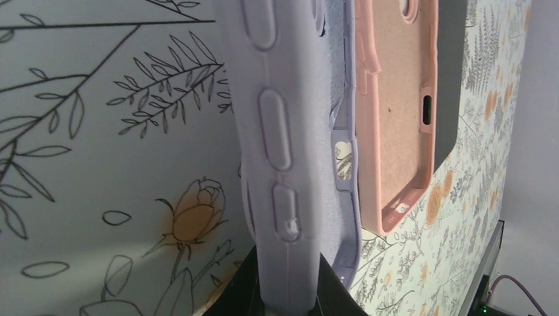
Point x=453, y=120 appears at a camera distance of 23.1 cm.
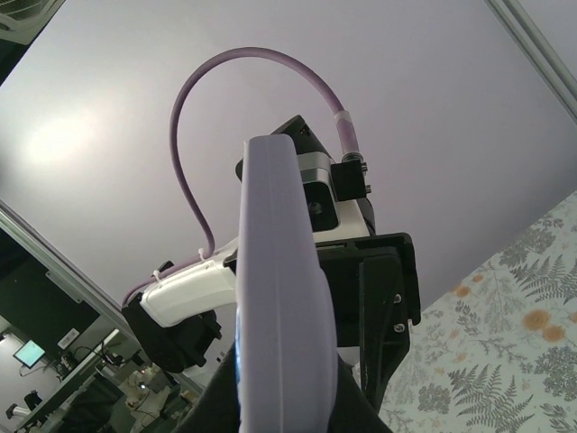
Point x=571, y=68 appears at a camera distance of 74.1 cm.
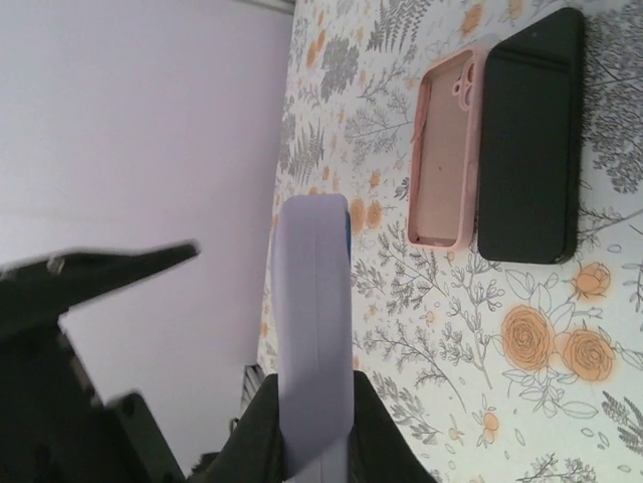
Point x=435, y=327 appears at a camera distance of 35.0 cm.
